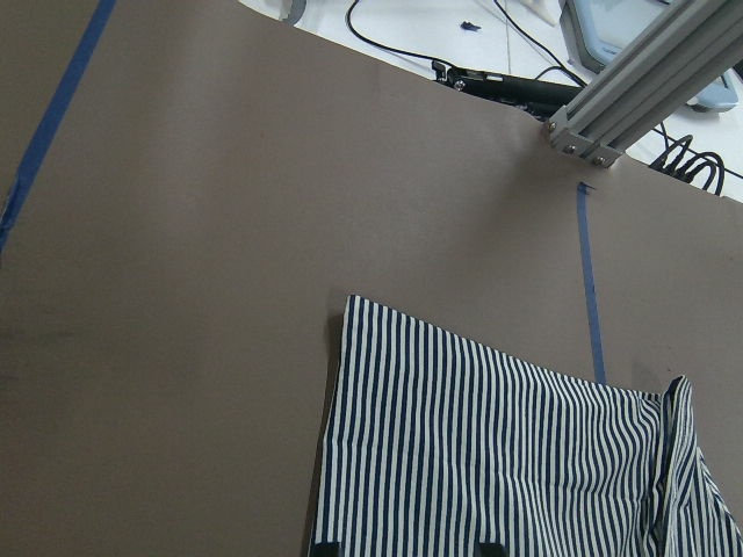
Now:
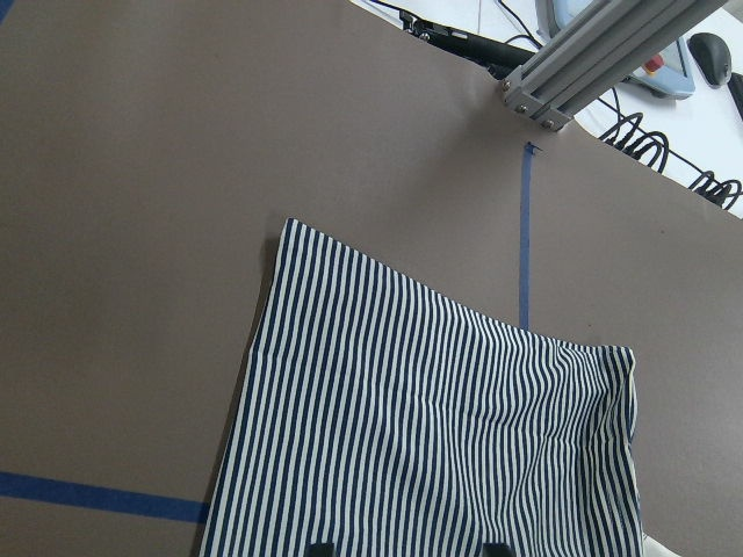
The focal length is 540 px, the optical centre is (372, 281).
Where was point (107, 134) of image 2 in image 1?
[164, 229]
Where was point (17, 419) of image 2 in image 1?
[99, 542]
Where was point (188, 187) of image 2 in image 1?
[247, 274]
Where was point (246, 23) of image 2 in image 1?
[288, 99]
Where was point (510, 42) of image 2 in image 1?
[543, 76]
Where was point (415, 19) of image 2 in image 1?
[448, 67]
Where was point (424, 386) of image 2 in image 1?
[506, 460]
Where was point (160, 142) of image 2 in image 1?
[216, 231]
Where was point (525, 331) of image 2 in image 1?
[603, 385]
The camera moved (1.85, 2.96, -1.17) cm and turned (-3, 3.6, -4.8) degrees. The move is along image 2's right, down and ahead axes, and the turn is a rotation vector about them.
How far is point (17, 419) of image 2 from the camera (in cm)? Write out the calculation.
Same point in image 1: (99, 542)
Lens distortion: small
Without the rotation = (99, 542) rotated by (3, -3.6, 4.8) degrees = (42, 491)
Parallax in y = 491 − 419 = 72 px
Pixels from centre = 491 − 281 = 210 px
Depth = (focal length × move down − pixels from centre × move ahead) ÷ parallax = (540 × 2.96 − 210 × (-1.17)) ÷ 72 = (1598.4 − (-245.7)) ÷ 72 = 1844.1 ÷ 72 = 25.6 cm
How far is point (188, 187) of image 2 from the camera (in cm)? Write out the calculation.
Same point in image 1: (247, 274)
Lens distortion: small
Without the rotation = (247, 274) rotated by (3, -3.6, 4.8) degrees = (213, 233)
Parallax in y = 233 − 187 = 46 px
Pixels from centre = 233 − 281 = -48 px
Depth = (focal length × move down − pixels from centre × move ahead) ÷ parallax = (540 × 2.96 − (-48) × (-1.17)) ÷ 46 = (1598.4 − 56.16) ÷ 46 = 1542.24 ÷ 46 = 33.5 cm
